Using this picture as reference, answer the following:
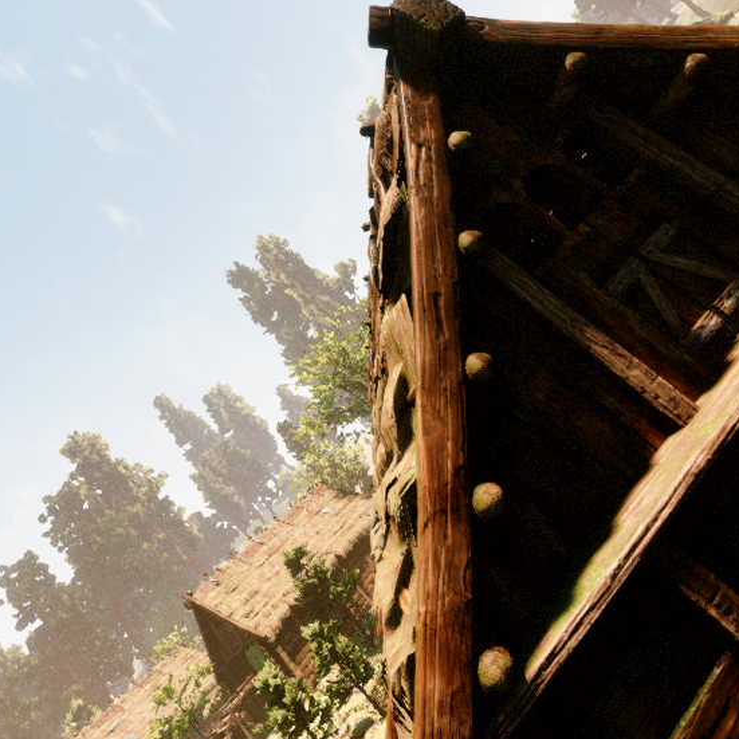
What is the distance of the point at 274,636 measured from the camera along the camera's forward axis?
2163 cm

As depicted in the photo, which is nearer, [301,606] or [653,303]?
[653,303]

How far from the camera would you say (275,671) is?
539 inches

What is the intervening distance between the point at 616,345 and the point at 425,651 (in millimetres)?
2658

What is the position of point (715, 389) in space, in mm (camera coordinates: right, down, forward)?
(2668, 153, 3386)

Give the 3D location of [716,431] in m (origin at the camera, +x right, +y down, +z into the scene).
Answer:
(2.32, 0.41, 2.93)

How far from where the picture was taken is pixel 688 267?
391 centimetres

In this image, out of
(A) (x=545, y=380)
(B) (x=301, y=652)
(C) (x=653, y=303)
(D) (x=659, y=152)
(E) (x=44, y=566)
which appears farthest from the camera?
(E) (x=44, y=566)

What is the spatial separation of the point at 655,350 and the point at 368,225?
4.80 m

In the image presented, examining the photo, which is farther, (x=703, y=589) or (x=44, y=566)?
(x=44, y=566)

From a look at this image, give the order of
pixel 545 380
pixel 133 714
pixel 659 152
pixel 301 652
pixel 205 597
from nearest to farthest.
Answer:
pixel 545 380 < pixel 659 152 < pixel 301 652 < pixel 205 597 < pixel 133 714

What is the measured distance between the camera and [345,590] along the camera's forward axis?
21.9 meters

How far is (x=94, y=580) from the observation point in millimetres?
72329

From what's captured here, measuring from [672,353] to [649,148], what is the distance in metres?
2.04

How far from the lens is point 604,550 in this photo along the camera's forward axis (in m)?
2.88

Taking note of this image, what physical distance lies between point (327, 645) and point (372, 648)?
26.1ft

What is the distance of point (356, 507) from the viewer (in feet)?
99.8

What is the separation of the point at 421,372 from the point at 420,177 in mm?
1665

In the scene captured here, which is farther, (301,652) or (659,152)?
(301,652)

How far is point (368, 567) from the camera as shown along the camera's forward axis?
88.7 feet

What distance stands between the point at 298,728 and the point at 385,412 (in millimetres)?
14139

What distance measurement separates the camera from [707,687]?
8.63 ft

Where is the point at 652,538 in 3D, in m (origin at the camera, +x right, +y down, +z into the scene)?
(1.75, 1.05, 2.72)
